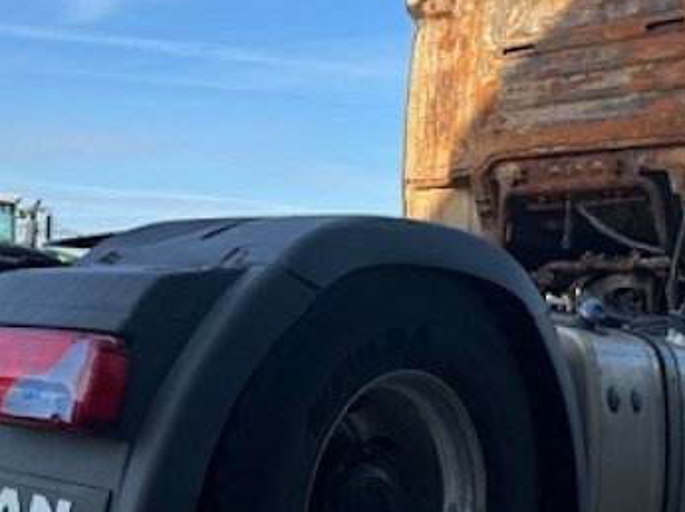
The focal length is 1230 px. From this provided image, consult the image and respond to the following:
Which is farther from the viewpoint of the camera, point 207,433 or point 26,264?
point 26,264

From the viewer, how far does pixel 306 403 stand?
242 cm

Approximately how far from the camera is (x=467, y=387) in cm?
286

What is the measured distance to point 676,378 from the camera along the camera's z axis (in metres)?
3.88

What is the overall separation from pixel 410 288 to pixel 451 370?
22 cm

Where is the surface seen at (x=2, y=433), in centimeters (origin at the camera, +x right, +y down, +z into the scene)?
(-66, 34, 240)

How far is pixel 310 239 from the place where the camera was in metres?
2.50

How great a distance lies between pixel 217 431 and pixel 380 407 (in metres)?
0.70

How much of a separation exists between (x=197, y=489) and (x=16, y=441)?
0.40 metres

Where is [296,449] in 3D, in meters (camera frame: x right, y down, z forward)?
(-0.09, 0.37, 2.40)

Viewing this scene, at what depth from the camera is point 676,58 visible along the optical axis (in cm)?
563

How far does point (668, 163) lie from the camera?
558 cm

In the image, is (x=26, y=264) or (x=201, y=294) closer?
(x=201, y=294)

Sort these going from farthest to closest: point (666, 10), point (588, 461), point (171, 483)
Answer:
point (666, 10), point (588, 461), point (171, 483)

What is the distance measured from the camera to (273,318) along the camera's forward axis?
2366 mm

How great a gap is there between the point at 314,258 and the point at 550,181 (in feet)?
11.7

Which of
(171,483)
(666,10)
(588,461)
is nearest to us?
(171,483)

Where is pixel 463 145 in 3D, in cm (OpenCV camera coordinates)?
(62, -57, 630)

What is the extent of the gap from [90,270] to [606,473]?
1651 millimetres

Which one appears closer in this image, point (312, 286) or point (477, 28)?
point (312, 286)

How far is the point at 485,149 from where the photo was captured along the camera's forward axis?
243 inches

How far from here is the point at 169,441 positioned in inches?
86.7

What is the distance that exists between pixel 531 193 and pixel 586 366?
254cm
